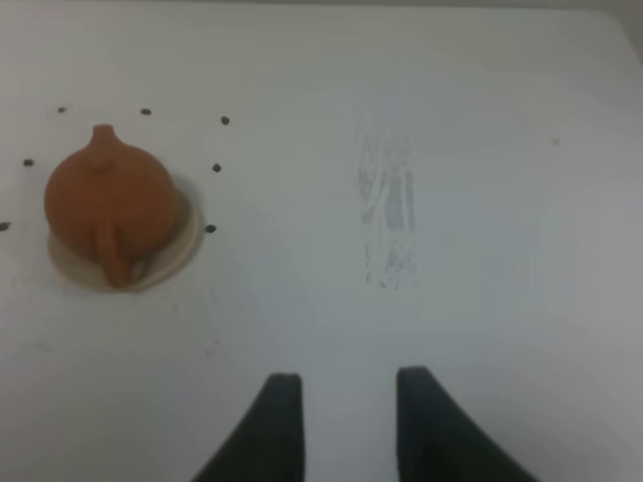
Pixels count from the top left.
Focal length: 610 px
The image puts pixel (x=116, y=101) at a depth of 56.2cm.
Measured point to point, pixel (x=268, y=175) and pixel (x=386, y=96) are 14.6cm apart.
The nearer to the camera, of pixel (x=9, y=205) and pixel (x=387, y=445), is pixel (x=387, y=445).
